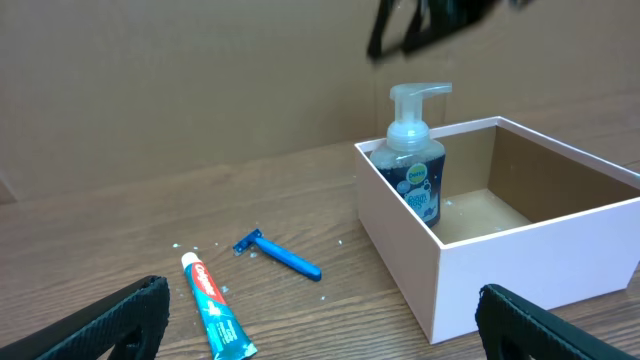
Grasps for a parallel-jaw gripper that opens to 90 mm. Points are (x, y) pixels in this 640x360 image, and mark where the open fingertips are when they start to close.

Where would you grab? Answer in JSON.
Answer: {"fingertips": [[264, 271], [289, 245]]}

